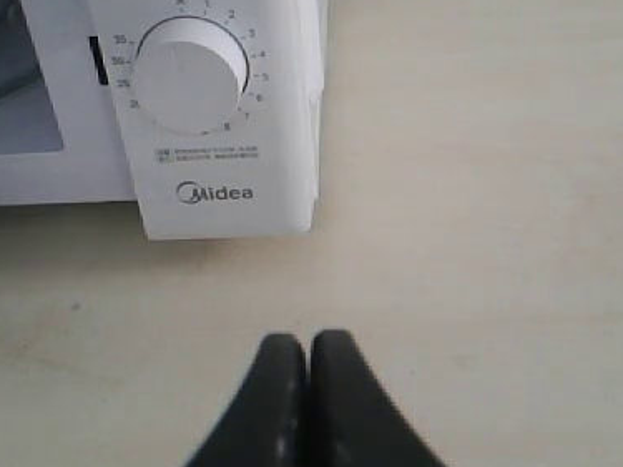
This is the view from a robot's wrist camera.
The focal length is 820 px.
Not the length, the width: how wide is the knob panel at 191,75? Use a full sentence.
Side to side, the width of the knob panel at 191,75 is about 43 millimetres.
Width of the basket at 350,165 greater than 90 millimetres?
I don't see the basket anywhere in the frame.
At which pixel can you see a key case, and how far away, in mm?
The camera can't see the key case from here.
